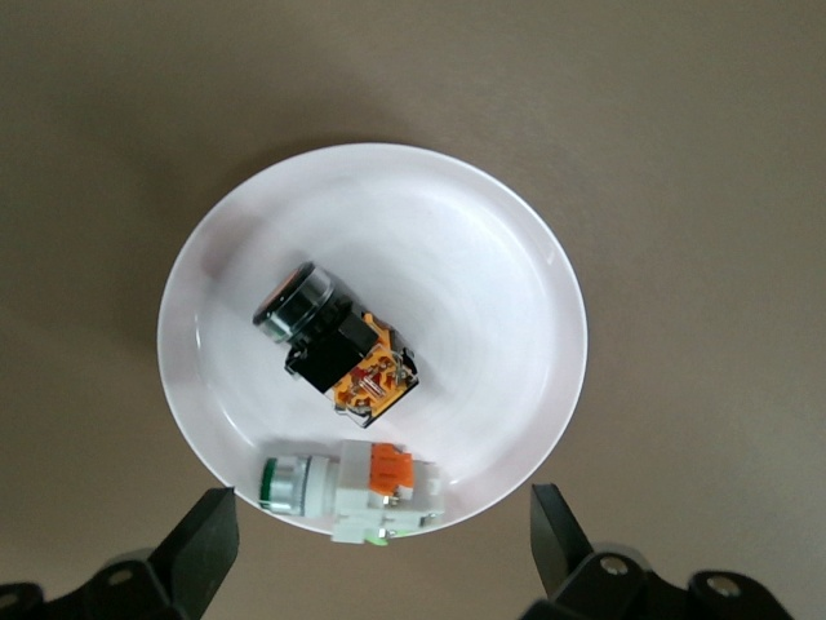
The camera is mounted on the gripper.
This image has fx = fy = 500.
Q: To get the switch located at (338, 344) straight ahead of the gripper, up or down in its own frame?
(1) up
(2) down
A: (1) up
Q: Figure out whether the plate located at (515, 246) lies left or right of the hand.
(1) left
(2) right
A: (2) right
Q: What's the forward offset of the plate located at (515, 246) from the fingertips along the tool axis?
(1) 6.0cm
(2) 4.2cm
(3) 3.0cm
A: (1) 6.0cm
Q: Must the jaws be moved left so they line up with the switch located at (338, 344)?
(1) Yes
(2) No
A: (1) Yes
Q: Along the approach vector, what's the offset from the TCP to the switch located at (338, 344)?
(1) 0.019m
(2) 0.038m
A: (2) 0.038m
